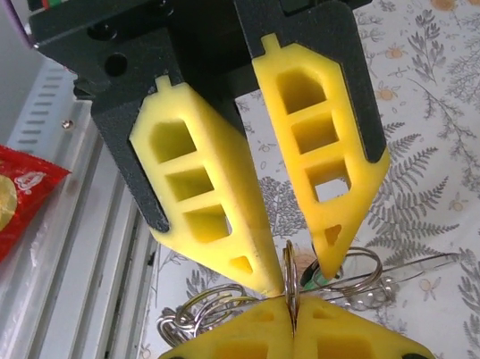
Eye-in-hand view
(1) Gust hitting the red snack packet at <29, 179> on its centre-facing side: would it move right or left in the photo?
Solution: left
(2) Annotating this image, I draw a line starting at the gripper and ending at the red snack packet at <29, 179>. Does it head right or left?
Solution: left
